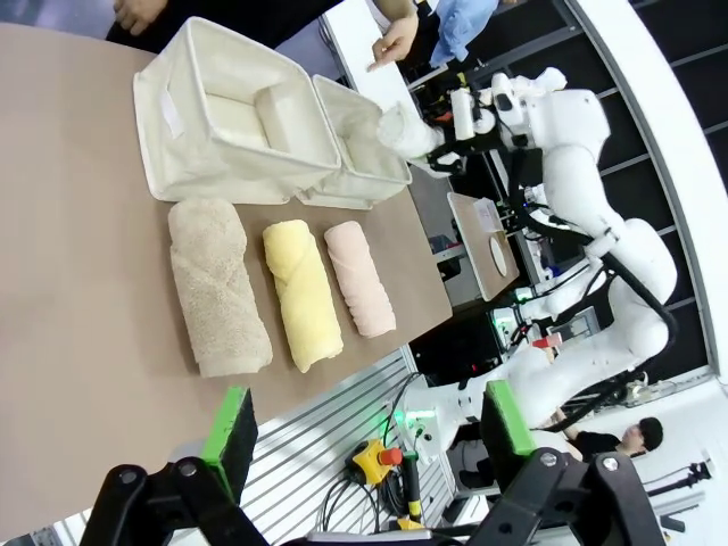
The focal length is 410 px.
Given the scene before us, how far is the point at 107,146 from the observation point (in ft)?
1.416

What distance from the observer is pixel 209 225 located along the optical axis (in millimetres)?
448

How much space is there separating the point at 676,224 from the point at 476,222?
2881 millimetres

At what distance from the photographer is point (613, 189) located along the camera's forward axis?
3.769m

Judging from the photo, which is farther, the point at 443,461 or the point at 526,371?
the point at 443,461

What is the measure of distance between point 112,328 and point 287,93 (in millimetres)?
492

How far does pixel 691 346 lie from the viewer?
343.1cm

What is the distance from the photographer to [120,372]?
1.218 ft

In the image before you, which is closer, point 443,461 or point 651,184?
point 443,461

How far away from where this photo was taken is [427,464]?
1045 mm

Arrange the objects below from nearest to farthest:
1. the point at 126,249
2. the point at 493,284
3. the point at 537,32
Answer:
the point at 126,249 < the point at 493,284 < the point at 537,32

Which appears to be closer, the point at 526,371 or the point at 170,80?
the point at 170,80

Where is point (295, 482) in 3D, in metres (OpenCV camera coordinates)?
(-0.124, 0.373, 0.690)

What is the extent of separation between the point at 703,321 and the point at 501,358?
3.270m

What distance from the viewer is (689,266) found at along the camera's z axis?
3.383 meters

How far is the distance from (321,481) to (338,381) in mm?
247

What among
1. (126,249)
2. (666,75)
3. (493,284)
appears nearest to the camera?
(126,249)

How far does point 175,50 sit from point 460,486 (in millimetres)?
1363

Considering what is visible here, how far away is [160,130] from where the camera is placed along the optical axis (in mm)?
458

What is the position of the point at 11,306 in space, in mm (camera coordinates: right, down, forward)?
(-331, 26, 288)

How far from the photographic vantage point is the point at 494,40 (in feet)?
13.512

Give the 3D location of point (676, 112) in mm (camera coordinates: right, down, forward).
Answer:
(3233, -1728, 3125)

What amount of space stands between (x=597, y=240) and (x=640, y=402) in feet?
13.461
